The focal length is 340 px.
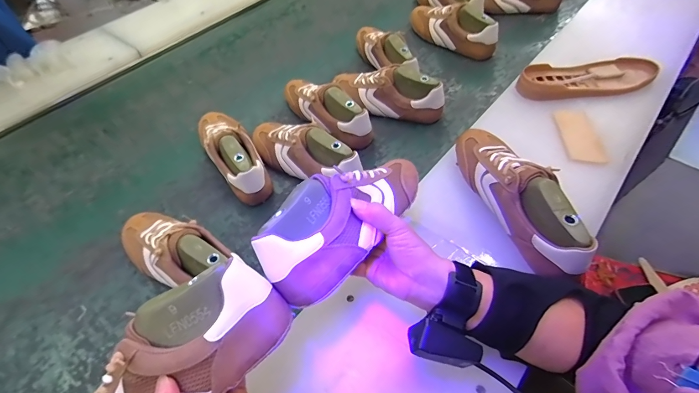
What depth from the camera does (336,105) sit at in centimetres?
66.4

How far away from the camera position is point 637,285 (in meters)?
0.68

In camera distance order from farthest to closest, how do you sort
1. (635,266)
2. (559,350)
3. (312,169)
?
1. (635,266)
2. (312,169)
3. (559,350)

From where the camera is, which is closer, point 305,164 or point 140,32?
point 305,164

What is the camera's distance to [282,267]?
307 millimetres

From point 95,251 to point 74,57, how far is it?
632mm

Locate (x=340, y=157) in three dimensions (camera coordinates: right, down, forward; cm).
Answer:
(-1.5, -6.6, 57.8)

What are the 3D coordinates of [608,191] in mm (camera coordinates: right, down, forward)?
(412, -8, 539)

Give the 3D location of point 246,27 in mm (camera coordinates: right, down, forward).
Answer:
(-328, -537, 1078)

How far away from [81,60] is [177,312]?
0.95m

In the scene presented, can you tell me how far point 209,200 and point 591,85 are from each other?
2.513 feet

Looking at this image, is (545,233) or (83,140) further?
(83,140)

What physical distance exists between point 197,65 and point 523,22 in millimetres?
937

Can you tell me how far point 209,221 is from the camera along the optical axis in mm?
616

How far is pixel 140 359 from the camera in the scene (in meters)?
0.28

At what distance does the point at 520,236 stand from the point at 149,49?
105.3 centimetres

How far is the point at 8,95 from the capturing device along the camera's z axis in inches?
32.88

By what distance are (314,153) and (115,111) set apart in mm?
567

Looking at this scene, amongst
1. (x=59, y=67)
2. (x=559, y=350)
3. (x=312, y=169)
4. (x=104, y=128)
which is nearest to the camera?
(x=559, y=350)

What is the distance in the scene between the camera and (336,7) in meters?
1.07

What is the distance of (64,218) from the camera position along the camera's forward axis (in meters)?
0.63

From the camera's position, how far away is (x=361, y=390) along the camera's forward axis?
0.38 metres

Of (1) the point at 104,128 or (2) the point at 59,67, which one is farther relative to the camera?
(2) the point at 59,67
